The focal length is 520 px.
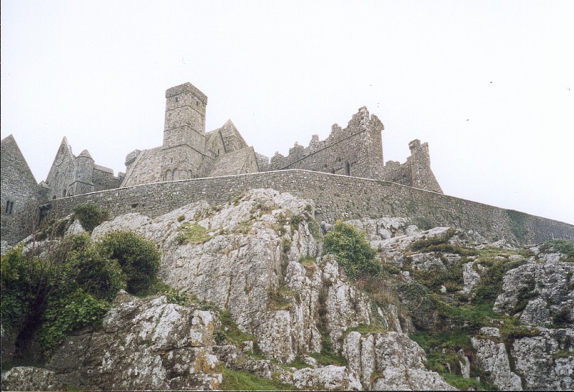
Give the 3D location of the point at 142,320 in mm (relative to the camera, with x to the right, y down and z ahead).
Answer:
(-5847, 5043, 20891)

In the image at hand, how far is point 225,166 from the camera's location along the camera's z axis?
43469mm

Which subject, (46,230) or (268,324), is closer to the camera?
(268,324)

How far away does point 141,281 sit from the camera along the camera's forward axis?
25.9 meters

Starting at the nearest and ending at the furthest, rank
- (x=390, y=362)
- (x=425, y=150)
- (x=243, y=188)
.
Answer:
(x=390, y=362) → (x=243, y=188) → (x=425, y=150)

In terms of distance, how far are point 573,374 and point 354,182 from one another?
20.3m

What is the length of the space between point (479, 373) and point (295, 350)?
847 cm

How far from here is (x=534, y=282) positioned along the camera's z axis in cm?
2673

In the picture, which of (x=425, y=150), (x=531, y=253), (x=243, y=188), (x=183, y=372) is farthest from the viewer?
(x=425, y=150)

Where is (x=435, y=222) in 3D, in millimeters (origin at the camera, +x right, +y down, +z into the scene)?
(11498, 2068, 40094)

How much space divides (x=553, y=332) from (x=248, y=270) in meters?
14.5

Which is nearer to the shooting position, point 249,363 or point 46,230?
point 249,363

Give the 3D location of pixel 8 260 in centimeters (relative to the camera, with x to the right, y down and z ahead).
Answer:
(-1106, 256, 2053)

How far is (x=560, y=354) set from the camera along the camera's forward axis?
22.8 meters

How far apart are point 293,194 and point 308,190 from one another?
1.32 meters

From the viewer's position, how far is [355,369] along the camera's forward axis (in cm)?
2233

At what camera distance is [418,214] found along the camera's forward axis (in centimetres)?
3991

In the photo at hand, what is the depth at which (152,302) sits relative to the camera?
71.2ft

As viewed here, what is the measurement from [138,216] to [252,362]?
18.4m

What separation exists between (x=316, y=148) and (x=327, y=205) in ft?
43.8

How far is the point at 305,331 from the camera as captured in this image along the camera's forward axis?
23.6 meters

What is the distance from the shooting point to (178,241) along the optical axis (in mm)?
29703
